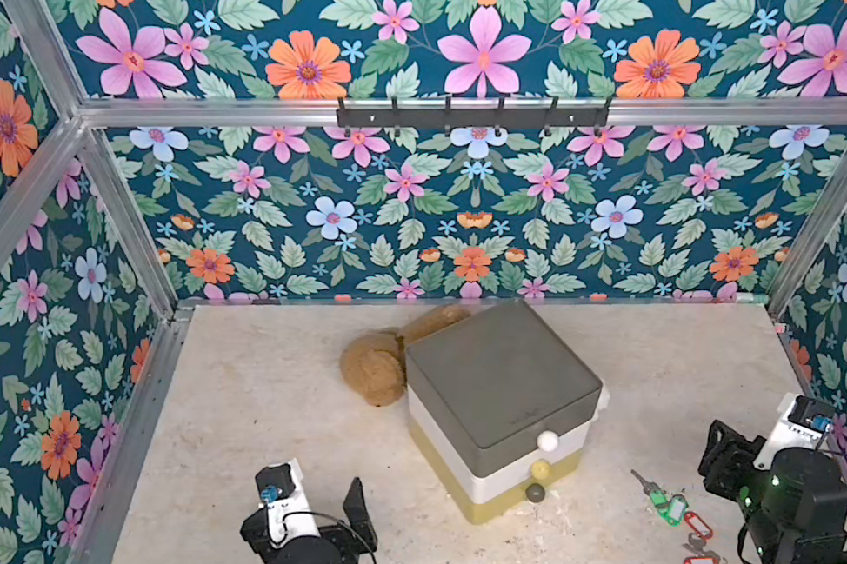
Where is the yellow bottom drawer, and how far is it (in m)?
(485, 513), 0.934 m
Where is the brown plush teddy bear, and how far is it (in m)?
(374, 361), 0.993 m
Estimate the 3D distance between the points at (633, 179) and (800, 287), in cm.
40.8
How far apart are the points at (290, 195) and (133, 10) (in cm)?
33.6
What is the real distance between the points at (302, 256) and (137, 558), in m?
0.58
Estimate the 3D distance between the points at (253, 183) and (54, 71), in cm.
30.8
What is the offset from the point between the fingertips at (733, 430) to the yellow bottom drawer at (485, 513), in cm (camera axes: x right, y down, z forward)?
-29.9, 13.7, 14.0
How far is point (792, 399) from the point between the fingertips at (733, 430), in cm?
12.1
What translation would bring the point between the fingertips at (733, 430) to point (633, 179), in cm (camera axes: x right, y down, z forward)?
-4.0, -39.3, 27.8
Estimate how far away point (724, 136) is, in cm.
100.1
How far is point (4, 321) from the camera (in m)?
0.84
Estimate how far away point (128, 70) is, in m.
0.91
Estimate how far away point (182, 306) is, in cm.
125.4
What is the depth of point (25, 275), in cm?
87.7
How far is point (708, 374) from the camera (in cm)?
112.9
